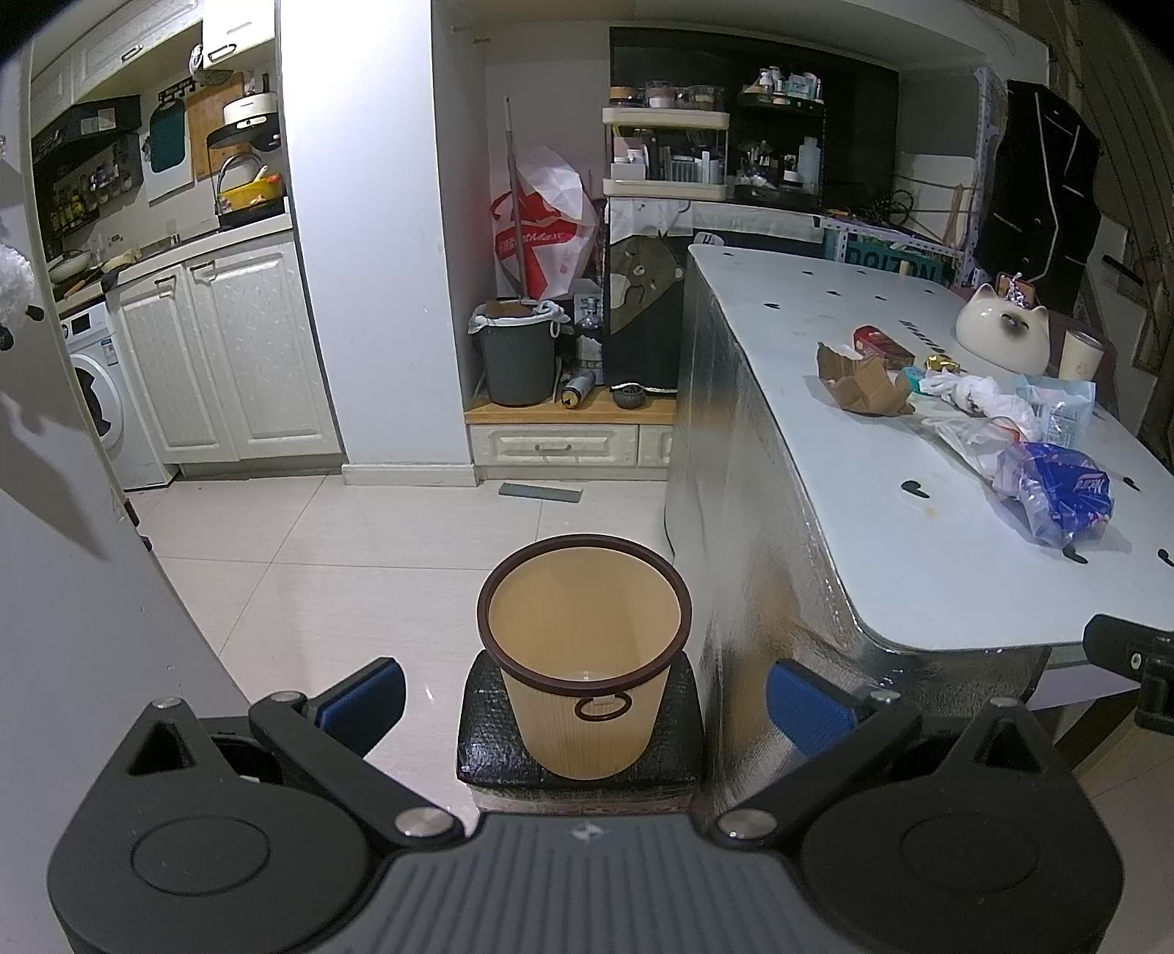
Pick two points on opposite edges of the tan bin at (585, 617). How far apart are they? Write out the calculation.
Physical size ≈ 31.0 cm
Edge pixels: (553, 538), (640, 753)
Size in the image = √((640 - 553)² + (753 - 538)²) = 232 px
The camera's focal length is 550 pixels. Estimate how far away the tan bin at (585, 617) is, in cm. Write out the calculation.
Distance from the camera = focal length · physical size / size in the image = 550 · 31.0 / 232 = 73.5 cm
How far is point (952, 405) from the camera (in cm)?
52.0
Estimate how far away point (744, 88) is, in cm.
102.2
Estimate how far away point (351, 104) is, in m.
0.939
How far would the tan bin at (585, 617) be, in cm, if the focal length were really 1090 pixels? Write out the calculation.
Distance from the camera = focal length · physical size / size in the image = 1090 · 31.0 / 232 = 145.6 cm
